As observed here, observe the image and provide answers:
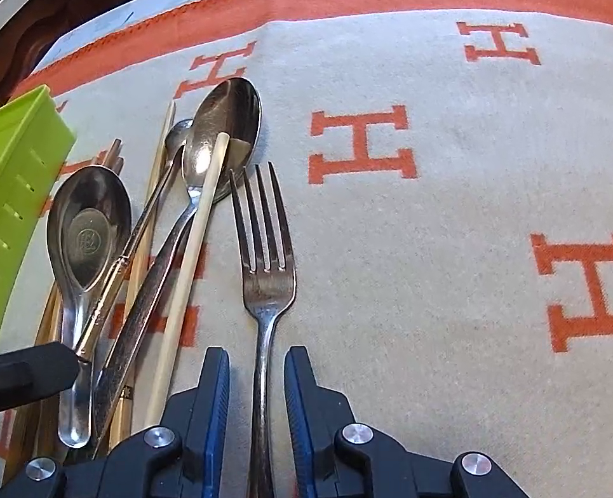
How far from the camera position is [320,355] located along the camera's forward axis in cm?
13.4

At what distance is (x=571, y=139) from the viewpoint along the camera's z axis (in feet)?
0.504

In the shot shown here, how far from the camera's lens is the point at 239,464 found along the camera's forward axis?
4.74 inches

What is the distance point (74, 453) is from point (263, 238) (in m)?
0.124

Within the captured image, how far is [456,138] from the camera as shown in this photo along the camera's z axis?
0.544ft

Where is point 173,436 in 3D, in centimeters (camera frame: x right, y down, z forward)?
(-2.8, 4.1, 7.4)

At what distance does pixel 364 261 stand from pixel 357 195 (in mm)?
30

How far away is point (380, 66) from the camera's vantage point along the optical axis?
0.198 meters

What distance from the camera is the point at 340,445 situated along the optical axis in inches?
3.06

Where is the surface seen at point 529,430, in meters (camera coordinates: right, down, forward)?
(0.077, 0.059, 0.105)

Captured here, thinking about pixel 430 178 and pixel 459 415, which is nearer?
pixel 459 415

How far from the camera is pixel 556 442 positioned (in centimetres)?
10.0

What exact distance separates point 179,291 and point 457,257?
0.361ft

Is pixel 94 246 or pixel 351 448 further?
pixel 94 246

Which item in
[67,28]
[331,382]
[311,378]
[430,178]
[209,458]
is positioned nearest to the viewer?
[209,458]

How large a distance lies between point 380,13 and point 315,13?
4.8 cm

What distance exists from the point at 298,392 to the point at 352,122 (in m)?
0.132

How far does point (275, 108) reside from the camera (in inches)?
7.81

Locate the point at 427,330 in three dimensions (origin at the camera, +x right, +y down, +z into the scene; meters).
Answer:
(0.043, 0.028, 0.131)

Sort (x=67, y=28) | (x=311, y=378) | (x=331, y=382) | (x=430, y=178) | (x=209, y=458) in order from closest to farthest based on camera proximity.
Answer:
1. (x=209, y=458)
2. (x=311, y=378)
3. (x=331, y=382)
4. (x=430, y=178)
5. (x=67, y=28)

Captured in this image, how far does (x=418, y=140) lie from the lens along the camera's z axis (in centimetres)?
16.9

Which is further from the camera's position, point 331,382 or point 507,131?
point 507,131

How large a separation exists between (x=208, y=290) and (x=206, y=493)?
9.9 centimetres
